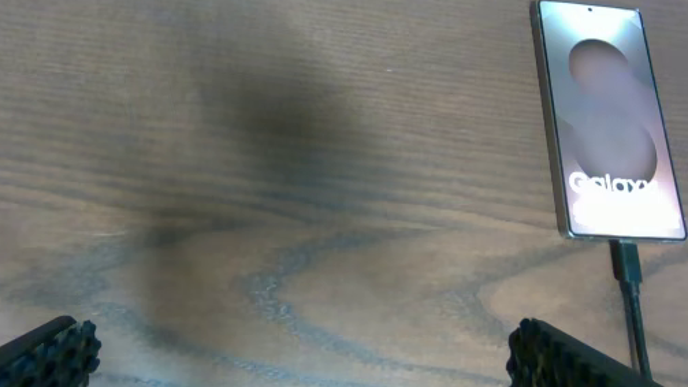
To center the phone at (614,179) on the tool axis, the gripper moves 0.19m right and 0.04m down.
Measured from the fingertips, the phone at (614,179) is 0.26m away.
